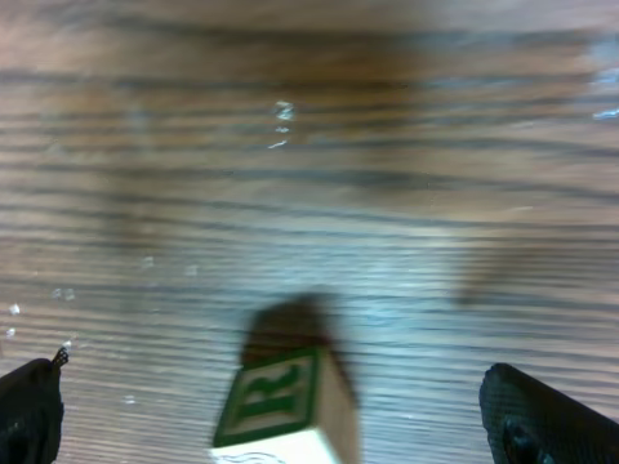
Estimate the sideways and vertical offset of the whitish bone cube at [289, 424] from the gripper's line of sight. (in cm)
right by 0.2 cm / down by 1.3 cm
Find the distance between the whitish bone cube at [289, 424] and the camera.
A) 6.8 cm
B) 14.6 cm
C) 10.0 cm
C
